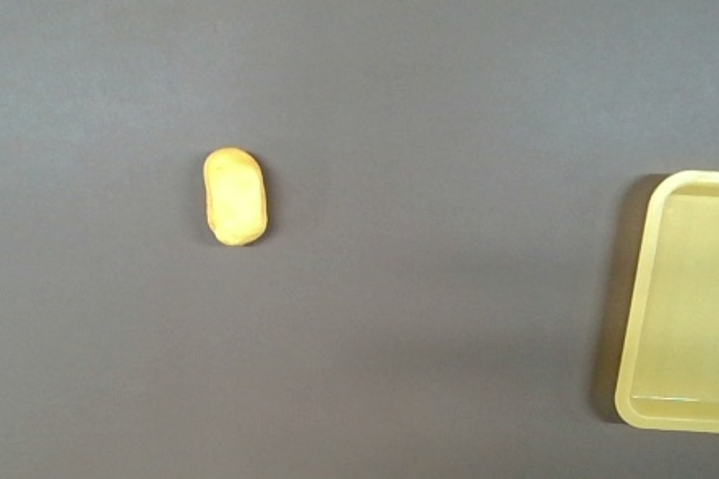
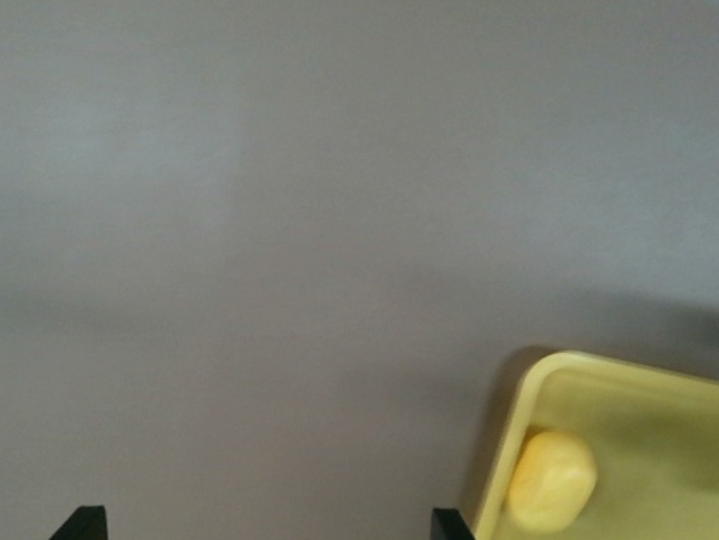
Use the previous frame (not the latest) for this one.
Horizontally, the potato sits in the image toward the left.
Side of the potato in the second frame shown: right.
